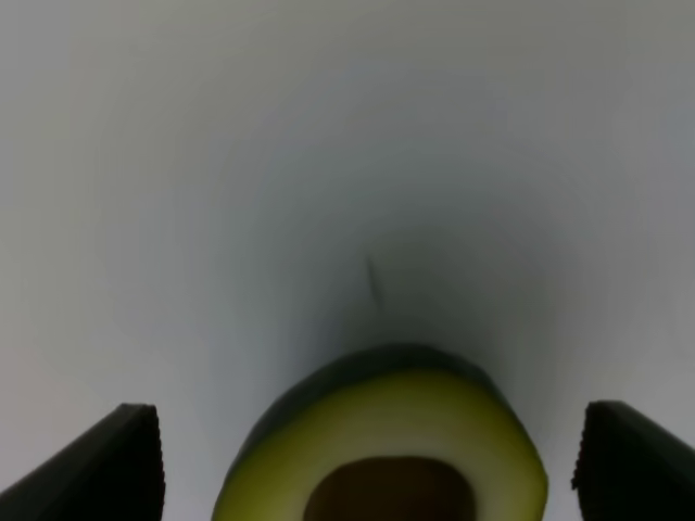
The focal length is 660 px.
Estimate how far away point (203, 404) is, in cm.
17.5
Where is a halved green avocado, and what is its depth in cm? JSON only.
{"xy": [402, 433], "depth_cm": 12.0}
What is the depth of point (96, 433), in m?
0.100
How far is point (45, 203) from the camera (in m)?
0.167
